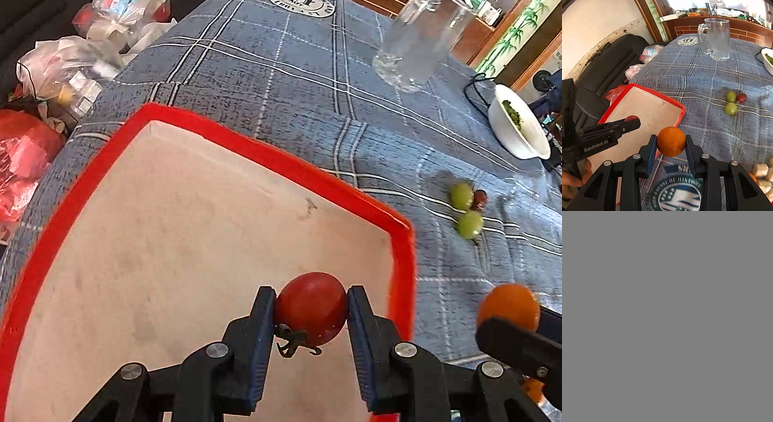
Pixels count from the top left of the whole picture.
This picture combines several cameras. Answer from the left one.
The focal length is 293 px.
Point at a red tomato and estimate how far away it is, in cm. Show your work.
Location: (312, 307)
Edge pixels: (289, 281), (337, 334)
Size in the image = sqrt((337 - 289)^2 + (334 - 281)^2) = 72 px
Real size ≈ 2.8 cm
Distance = focal length * real size / size in the image = 293 * 2.8 / 72 = 11.4 cm
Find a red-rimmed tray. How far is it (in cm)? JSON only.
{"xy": [249, 144], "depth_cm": 17.4}
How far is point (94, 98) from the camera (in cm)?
43.8
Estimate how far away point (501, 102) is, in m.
0.364
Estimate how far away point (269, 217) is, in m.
0.187
